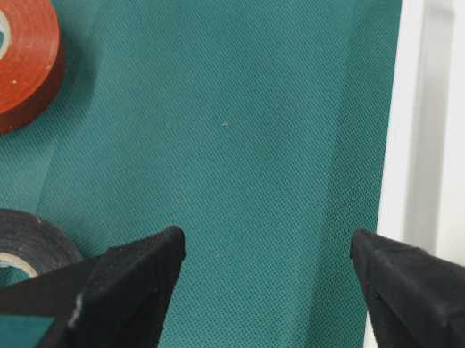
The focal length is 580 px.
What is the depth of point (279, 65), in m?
0.272
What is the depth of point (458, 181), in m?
0.274
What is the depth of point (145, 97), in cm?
25.7
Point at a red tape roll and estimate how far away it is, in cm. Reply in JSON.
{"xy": [32, 62], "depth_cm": 23.2}
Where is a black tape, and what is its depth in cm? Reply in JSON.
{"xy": [30, 240], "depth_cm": 21.7}
